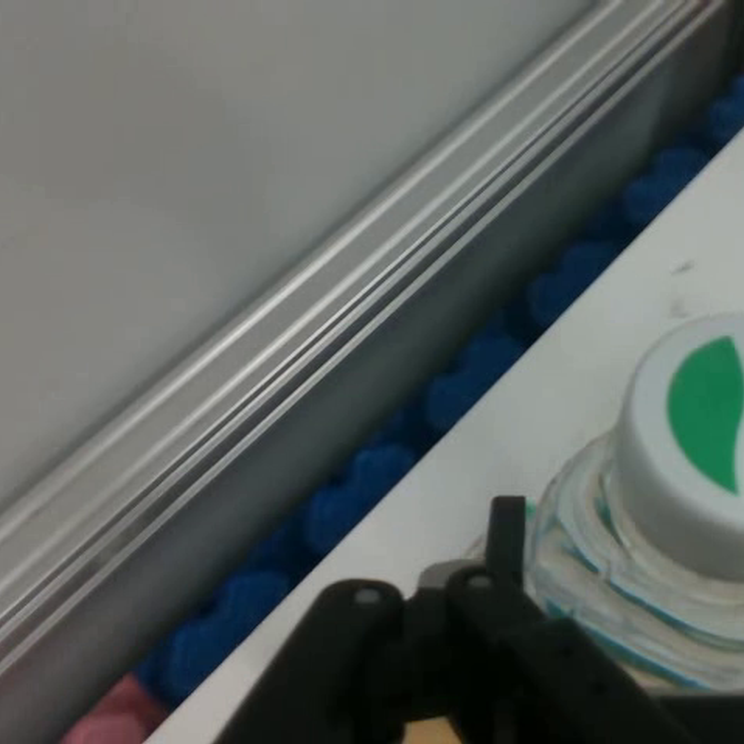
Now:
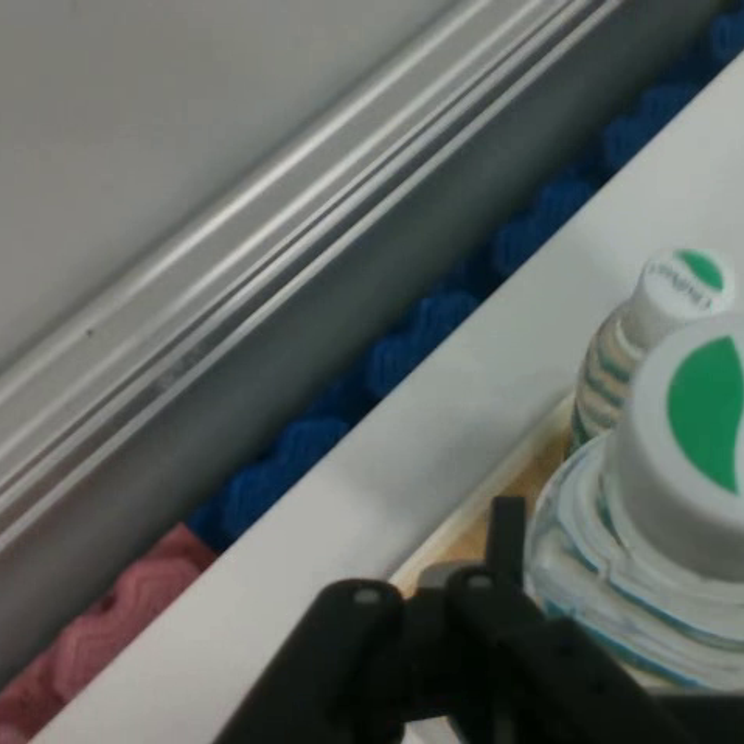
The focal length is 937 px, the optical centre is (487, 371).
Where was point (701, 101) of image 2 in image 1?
[598, 290]
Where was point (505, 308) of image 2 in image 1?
[417, 489]
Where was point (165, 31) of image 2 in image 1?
[108, 259]
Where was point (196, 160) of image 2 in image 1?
[140, 355]
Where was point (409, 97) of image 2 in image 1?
[340, 282]
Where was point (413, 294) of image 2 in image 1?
[355, 443]
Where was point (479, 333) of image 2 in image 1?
[392, 514]
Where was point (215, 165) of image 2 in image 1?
[159, 356]
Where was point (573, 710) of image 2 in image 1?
on the gripper
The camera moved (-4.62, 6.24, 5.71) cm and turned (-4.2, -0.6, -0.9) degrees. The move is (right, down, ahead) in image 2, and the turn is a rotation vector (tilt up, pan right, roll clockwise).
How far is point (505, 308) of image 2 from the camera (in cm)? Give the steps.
In image 1: (417, 489)
Lens distortion: small
Corrected for the turn = (417, 489) rotated by (4.2, 0.6, 0.9) degrees = (426, 419)
Disparity in y = 419 - 308 = 111 px
Pixels from centre = 419 - 371 = 48 px
Depth = (focal length * move down - pixels from centre * move ahead) / disparity = (937 * 6.24 - 48 * 5.71) / 111 = (5846.88 - 274.08) / 111 = 5572.8 / 111 = 50.2 cm
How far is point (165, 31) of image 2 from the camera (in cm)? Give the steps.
In image 1: (108, 259)
Lens distortion: small
Corrected for the turn = (108, 259) rotated by (4.2, 0.6, 0.9) degrees = (117, 183)
Disparity in y = 183 - 31 = 152 px
Pixels from centre = 183 - 371 = -188 px
Depth = (focal length * move down - pixels from centre * move ahead) / disparity = (937 * 6.24 - (-188) * 5.71) / 152 = (5846.88 - (-1073.48)) / 152 = 6920.36 / 152 = 45.5 cm
